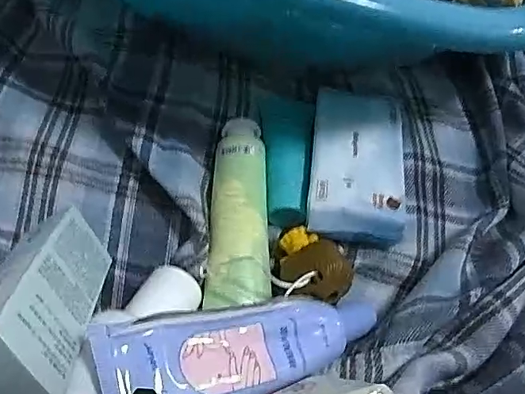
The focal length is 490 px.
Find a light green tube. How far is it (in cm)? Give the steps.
Location: (242, 220)
Opposite edges: (208, 214), (267, 214)
Span in the image = 267 − 208 = 59 px
Real span ≈ 2.4 cm
Depth = focal length × real span / span in the image = 490 × 2.4 / 59 = 19.9 cm
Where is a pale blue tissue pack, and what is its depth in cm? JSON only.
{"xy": [357, 169], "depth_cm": 21.1}
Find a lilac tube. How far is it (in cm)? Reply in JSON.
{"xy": [230, 355], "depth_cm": 14.0}
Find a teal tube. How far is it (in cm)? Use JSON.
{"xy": [289, 157], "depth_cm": 21.8}
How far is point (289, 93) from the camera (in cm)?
24.6
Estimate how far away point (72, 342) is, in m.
0.128
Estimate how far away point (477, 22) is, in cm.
16.4
